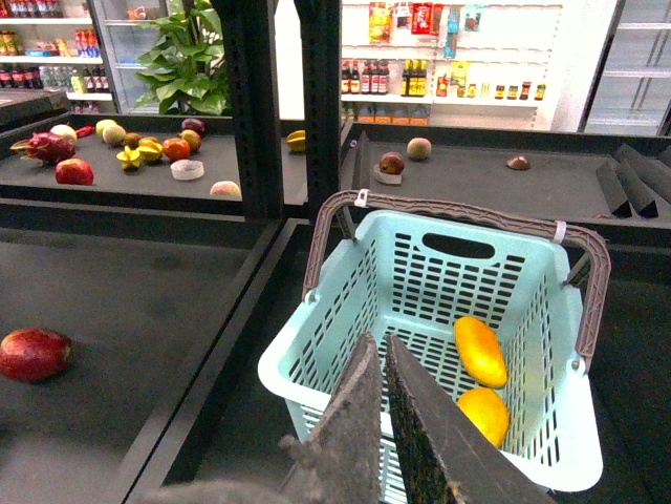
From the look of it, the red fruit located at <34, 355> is 57.8cm from the camera.
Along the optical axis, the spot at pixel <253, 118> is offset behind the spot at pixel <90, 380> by 21.3cm.
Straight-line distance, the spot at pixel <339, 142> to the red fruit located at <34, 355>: 62.3cm.
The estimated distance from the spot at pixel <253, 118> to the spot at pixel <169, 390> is 52.3cm.
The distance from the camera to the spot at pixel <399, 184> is 124.9cm.
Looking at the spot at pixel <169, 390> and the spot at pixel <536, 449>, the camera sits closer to the spot at pixel <536, 449>.
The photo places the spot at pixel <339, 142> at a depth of 84.1cm.
